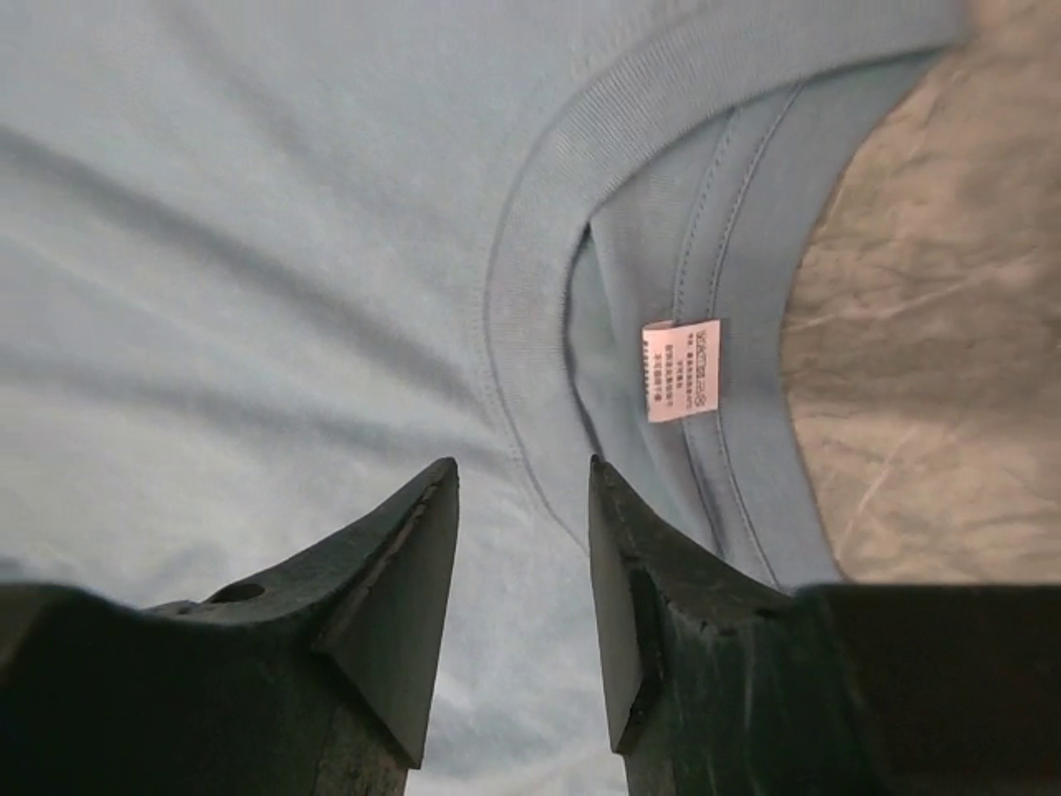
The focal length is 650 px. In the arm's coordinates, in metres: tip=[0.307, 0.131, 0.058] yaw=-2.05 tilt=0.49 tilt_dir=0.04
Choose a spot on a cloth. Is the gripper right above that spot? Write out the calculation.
Cloth: at (325, 244)
Where the gripper would land: (568, 392)
Offset right in the image ≈ -0.072 m
Offset up in the image ≈ 0.039 m
Image right, in the arm's axes = (cos(yaw), sin(yaw)) = (cos(-2.05), sin(-2.05)) = (-0.461, -0.887)
Image up, in the arm's axes = (-sin(yaw), cos(yaw)) = (0.887, -0.461)
Move = offset right * image right + offset up * image up = -0.072 * (-0.461, -0.887) + 0.039 * (0.887, -0.461) = (0.068, 0.046) m
New position = tip + move = (0.307, 0.131) + (0.068, 0.046) = (0.375, 0.177) m
Length of the move = sqrt(0.068^2 + 0.046^2) = 0.082 m
Lined up (within 0.02 m)? 0.082 >= 0.02, so no
